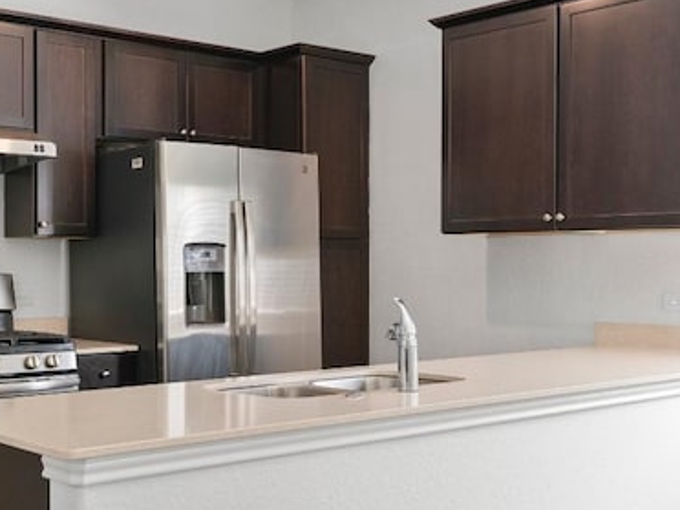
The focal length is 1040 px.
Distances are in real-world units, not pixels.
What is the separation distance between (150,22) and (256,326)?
173 centimetres

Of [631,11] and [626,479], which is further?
[631,11]

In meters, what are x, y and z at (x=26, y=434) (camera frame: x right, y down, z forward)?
(-0.63, 0.36, 2.05)

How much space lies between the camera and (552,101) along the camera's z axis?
13.5ft

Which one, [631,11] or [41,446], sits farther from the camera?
[631,11]

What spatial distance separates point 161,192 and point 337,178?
1197mm

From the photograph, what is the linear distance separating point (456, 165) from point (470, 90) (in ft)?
1.04

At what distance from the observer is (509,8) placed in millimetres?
4249

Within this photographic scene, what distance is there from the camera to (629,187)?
3871mm

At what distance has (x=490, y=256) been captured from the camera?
4.89 metres

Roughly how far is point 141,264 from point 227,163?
0.61m

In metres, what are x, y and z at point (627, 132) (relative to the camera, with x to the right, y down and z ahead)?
(1.04, -0.44, 3.88)

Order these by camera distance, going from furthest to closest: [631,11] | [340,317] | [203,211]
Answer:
[340,317]
[203,211]
[631,11]

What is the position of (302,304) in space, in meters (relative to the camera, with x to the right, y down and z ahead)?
(-0.18, 0.24, 4.96)

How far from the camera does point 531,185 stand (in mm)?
4193

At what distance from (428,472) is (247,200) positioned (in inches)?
93.1

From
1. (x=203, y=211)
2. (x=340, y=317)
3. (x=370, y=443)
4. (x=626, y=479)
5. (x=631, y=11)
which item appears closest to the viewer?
(x=370, y=443)

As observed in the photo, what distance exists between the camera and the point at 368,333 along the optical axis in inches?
218

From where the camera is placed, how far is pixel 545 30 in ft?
13.6

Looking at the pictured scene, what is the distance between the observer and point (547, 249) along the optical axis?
183 inches

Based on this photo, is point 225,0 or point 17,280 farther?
point 225,0

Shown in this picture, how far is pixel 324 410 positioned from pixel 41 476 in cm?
67

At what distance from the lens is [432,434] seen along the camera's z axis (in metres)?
2.64
